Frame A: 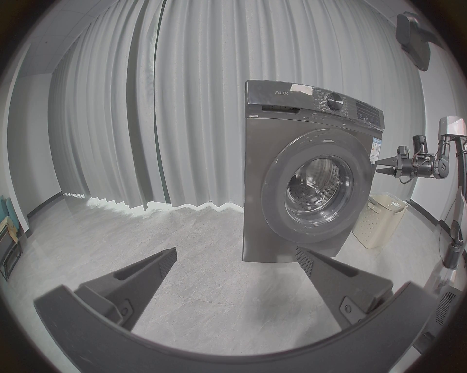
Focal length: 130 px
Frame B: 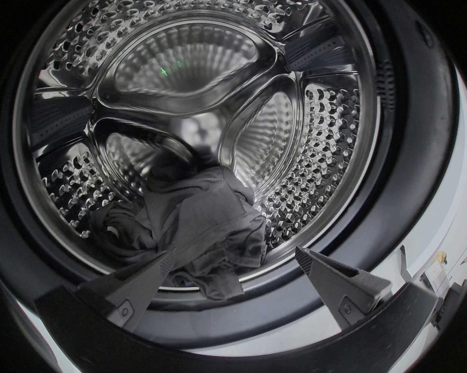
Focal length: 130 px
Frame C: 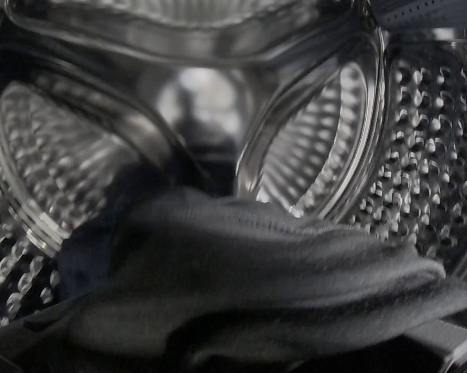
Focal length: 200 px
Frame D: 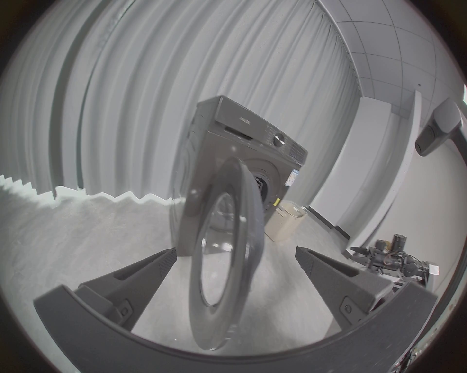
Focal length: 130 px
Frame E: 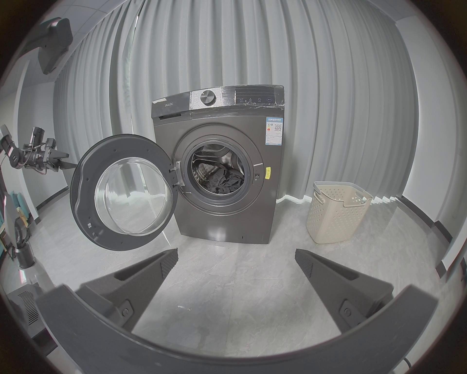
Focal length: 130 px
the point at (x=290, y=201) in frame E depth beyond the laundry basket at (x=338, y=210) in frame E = 63.3 centimeters
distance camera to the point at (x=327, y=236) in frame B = 12.3 centimeters
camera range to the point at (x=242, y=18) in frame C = 13.7 centimeters
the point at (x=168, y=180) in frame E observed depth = 54.2 centimeters
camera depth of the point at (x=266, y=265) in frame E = 61.2 centimeters
